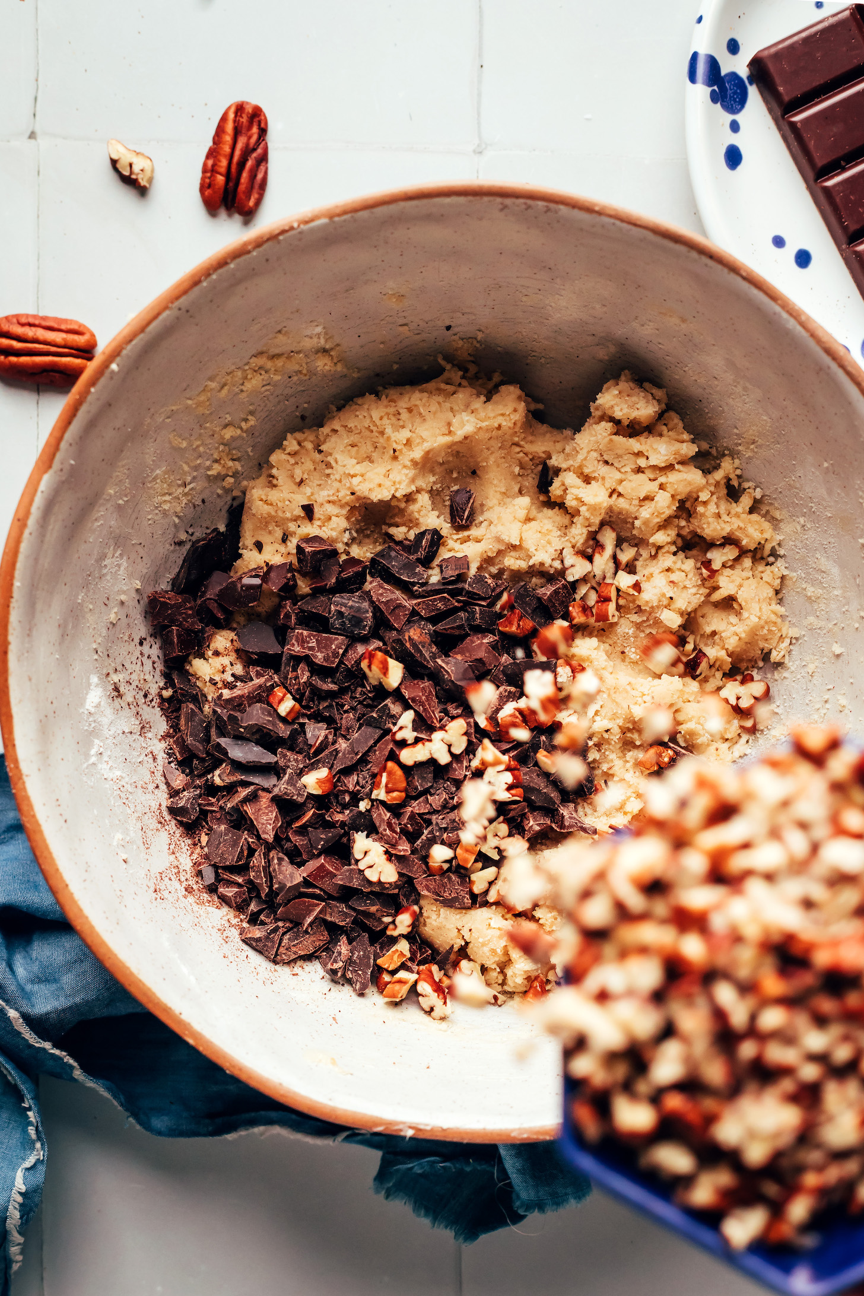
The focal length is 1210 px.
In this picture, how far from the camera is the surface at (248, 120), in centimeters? approximately 33.9 cm
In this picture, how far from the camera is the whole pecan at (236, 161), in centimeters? approximately 33.8 cm
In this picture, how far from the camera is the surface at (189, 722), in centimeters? approximately 32.5 cm
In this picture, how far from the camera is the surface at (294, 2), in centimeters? approximately 34.2 cm
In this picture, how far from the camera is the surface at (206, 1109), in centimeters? approximately 34.9 cm
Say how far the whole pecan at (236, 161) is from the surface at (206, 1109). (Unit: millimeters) approximately 270 mm
